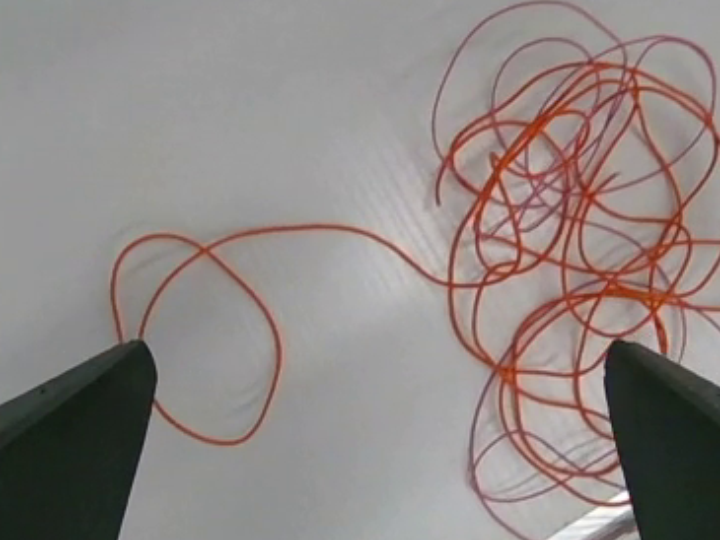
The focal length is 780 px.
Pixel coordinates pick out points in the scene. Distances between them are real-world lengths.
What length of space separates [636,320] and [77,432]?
0.924ft

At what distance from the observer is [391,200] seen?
339 mm

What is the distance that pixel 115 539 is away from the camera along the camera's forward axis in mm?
132

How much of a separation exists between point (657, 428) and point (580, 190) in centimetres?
23.4

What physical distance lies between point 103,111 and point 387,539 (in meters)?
0.222

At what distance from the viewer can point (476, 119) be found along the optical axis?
340mm

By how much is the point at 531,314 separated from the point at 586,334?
1.03 inches

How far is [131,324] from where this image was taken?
1.096 ft

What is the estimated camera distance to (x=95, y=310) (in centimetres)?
33.3

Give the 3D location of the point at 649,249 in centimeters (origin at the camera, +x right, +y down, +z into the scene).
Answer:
(13.0, -0.9, 34.3)

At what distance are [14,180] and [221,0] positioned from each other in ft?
0.384

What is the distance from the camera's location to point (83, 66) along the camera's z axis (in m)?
0.333

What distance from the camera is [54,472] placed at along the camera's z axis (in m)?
0.108

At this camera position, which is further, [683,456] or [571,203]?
[571,203]

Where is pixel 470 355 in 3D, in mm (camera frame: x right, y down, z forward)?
(49, 38, 341)

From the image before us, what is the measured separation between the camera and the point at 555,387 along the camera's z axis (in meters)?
0.342

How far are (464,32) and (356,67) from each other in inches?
1.99

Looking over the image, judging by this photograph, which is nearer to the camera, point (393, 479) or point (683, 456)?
point (683, 456)

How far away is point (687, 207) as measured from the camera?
0.344 metres

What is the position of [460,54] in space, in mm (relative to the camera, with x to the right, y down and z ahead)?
(44, -95, 339)
